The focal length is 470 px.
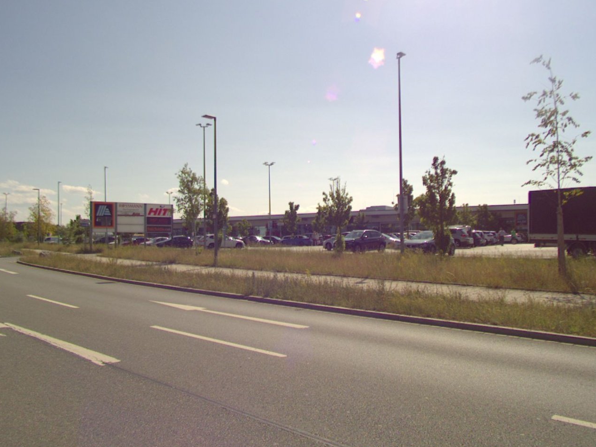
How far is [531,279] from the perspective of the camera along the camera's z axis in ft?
44.8

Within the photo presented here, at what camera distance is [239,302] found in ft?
36.9

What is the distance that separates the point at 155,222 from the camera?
1802 inches

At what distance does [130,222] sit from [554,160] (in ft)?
125

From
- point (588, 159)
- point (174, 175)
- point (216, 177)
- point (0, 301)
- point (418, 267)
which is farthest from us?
point (174, 175)

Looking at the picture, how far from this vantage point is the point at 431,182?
23371 mm

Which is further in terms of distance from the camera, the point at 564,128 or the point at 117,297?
the point at 564,128

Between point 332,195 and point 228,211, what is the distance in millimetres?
12333

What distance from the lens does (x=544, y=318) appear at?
826 cm

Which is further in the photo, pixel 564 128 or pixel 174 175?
pixel 174 175

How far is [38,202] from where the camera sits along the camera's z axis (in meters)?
63.4

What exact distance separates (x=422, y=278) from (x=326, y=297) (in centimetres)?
559

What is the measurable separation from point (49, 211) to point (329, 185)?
51.0 m

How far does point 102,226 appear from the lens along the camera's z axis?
42561 millimetres

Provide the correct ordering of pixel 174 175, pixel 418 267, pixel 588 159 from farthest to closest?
pixel 174 175
pixel 418 267
pixel 588 159

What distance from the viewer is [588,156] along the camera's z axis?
47.6 ft

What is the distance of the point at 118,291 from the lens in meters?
13.4

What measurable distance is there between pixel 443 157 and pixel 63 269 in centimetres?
1880

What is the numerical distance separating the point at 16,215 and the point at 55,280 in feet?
233

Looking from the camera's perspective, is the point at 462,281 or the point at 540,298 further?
the point at 462,281

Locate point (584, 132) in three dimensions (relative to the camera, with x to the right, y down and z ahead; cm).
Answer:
(859, -267, 1454)

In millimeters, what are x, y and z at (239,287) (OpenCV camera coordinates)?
(-1687, 1784, 13355)

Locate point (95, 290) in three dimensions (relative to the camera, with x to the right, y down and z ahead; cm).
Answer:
(-609, 195, 1382)
